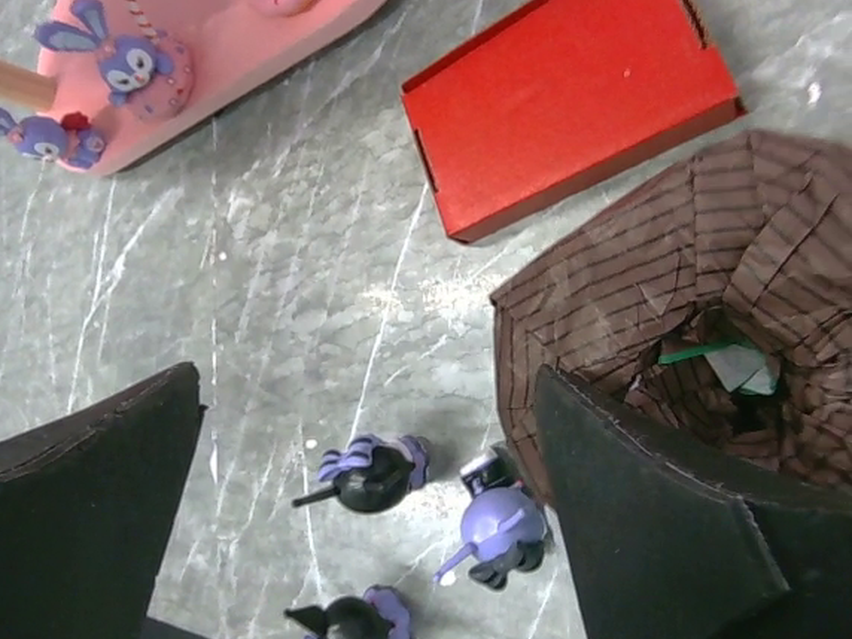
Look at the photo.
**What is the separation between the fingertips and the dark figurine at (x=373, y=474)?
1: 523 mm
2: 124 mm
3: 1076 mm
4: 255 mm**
2

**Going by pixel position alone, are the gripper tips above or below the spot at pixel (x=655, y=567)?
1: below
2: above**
2

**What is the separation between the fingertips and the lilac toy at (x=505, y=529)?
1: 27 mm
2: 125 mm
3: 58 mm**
2

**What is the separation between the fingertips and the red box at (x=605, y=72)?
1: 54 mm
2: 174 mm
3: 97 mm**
2

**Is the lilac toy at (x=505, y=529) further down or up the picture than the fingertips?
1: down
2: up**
1

